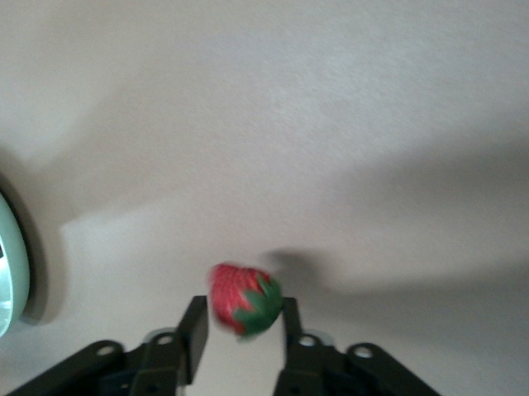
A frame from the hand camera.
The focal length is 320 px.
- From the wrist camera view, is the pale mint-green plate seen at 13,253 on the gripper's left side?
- yep
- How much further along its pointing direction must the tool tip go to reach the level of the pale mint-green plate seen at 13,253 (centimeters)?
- Projected onto the approach axis, the distance from the fingertips to the pale mint-green plate seen at 13,253 comes to 11.4 centimeters.
